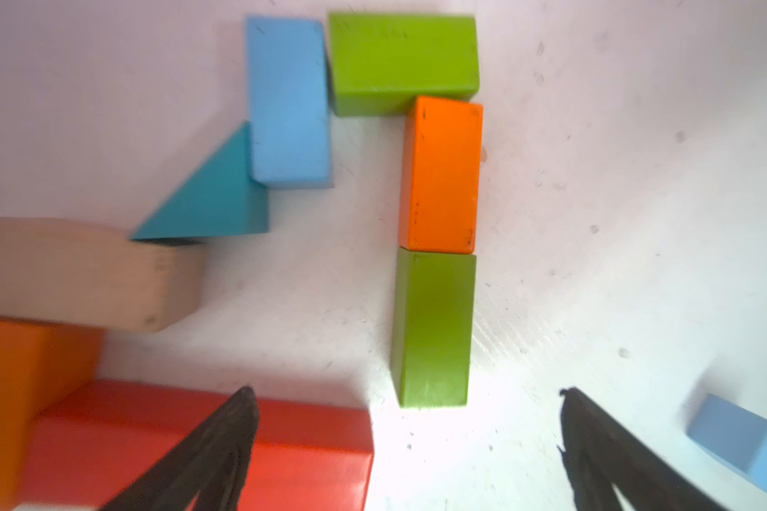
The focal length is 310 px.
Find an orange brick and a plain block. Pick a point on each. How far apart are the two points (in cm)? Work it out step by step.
Orange brick: pixel (444, 125), depth ≈ 12.6 cm
Plain block: pixel (284, 41), depth ≈ 11.5 cm
Offset in the image plane ≈ 6.6 cm
Depth offset = 12.6 - 11.5 = 1.1 cm
Total distance = √(offset in the image plane² + depth offset²) = √(6.6² + 1.1²) = 6.7 cm
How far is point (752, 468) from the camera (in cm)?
16.0
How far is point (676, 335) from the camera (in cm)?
18.2
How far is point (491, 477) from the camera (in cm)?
16.3
